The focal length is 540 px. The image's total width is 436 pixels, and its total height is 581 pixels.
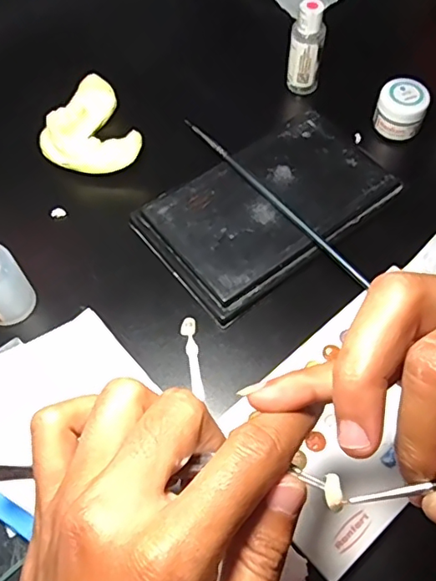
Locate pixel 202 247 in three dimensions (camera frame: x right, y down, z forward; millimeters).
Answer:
(-9, -25, 323)

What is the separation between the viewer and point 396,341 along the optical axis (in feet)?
0.496

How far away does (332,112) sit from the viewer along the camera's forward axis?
0.756 metres

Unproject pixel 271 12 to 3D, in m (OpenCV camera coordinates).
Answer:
(0.045, -0.231, 0.465)

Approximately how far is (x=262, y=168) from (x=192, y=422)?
211 mm

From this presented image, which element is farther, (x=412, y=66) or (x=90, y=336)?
(x=412, y=66)

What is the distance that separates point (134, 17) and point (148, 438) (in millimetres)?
474

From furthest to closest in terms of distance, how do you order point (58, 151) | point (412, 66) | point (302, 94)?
point (412, 66)
point (302, 94)
point (58, 151)

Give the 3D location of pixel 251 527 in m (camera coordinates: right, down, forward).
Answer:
(0.011, 0.078, 0.170)

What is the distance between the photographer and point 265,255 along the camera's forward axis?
1.043ft

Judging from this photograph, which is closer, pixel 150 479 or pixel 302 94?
pixel 150 479

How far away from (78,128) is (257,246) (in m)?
0.155

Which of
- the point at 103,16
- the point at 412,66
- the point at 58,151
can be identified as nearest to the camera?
the point at 58,151

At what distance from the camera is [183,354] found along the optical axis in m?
0.298

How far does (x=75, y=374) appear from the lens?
295 millimetres

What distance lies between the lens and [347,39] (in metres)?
0.699

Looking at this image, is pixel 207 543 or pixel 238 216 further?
pixel 238 216

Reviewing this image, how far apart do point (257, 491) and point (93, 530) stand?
0.050 metres

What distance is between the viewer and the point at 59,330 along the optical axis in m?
0.308

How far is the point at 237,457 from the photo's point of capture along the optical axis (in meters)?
0.165

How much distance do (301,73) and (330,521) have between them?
29.9 cm

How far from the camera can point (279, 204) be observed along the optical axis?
1.092 ft
